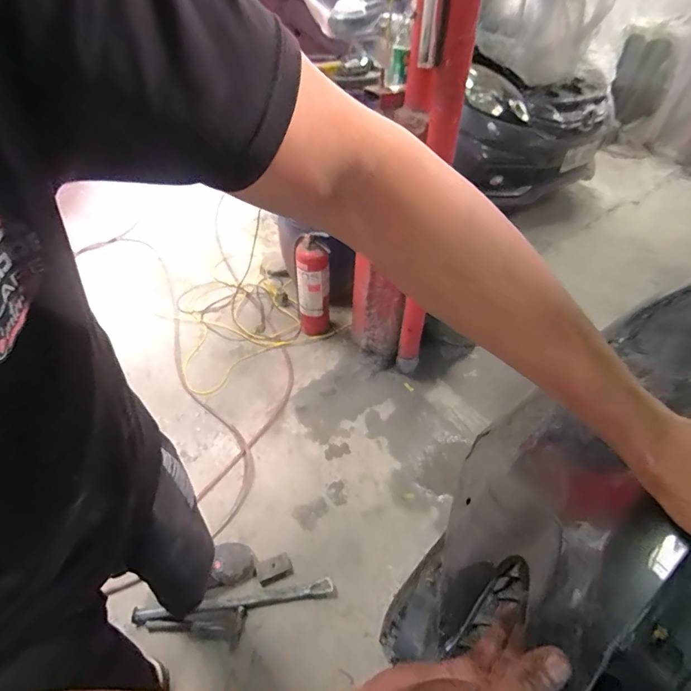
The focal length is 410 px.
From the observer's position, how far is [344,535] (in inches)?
49.22

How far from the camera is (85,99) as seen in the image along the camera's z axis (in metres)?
0.183

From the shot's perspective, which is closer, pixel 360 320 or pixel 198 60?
pixel 198 60

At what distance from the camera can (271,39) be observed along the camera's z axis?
0.206 meters

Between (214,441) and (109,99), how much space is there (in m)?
1.383

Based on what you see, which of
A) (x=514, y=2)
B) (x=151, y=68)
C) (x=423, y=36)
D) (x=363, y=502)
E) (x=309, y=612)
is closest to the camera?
(x=151, y=68)

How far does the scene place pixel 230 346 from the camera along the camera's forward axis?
175.9cm

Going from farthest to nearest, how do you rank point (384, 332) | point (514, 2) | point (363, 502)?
point (514, 2) → point (384, 332) → point (363, 502)

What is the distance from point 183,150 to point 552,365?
0.790 feet

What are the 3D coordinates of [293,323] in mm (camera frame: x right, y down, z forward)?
(-239, -101, 1858)

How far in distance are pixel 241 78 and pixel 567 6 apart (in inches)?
109.80

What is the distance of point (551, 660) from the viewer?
24.5 centimetres

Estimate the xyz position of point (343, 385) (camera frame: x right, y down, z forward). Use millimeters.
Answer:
(-8, 163, 1654)

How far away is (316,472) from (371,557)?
0.327 metres

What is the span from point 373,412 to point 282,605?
71.4cm

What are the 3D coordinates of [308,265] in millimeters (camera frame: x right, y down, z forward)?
(-141, -308, 1560)

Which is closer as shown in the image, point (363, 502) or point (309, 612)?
point (309, 612)

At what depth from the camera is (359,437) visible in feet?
4.950

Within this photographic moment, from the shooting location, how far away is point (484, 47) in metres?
2.088

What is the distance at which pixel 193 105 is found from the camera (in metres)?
0.194

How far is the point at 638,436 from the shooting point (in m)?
0.245

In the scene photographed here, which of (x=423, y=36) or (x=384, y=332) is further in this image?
(x=384, y=332)

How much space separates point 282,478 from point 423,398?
2.108 ft
